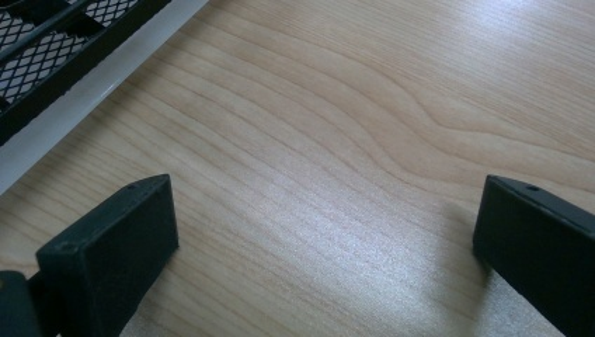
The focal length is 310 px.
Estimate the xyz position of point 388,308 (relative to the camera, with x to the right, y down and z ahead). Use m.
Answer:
(0.028, 0.043, 0.094)

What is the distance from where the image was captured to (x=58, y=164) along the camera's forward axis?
0.114 metres

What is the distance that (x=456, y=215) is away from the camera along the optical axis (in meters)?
0.105

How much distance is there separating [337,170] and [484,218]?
49mm

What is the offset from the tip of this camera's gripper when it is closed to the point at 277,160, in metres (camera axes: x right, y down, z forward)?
(-0.016, -0.009, 0.002)

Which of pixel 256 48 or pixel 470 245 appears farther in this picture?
pixel 256 48

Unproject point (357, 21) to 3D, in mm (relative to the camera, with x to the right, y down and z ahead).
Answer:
(28, -69, 144)

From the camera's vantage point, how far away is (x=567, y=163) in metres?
0.111

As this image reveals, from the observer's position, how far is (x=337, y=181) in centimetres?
11.1

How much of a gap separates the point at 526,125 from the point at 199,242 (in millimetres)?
131

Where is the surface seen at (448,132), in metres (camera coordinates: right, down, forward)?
(0.059, -0.014, 0.118)

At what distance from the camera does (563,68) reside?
12.9cm

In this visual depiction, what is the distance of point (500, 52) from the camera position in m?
0.134

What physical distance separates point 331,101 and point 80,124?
10.2 cm

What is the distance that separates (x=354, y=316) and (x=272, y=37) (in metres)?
0.119

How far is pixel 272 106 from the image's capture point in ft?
0.410

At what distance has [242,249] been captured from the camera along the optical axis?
10.2 centimetres

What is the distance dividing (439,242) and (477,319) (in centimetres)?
2.4

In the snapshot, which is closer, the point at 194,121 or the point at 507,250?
the point at 507,250

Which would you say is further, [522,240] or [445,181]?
[445,181]

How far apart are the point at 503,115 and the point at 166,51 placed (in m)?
0.146

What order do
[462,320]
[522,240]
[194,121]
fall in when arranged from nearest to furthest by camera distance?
1. [522,240]
2. [462,320]
3. [194,121]

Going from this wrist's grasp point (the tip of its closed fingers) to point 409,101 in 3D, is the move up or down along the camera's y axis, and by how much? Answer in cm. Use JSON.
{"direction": "up", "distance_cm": 3.4}

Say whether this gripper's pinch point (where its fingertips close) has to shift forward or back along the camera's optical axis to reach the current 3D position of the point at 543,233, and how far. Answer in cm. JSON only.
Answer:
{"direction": "back", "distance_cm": 4.8}

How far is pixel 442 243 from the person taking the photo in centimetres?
10.2

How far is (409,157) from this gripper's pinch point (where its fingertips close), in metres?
0.035

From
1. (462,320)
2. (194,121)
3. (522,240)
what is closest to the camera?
(522,240)
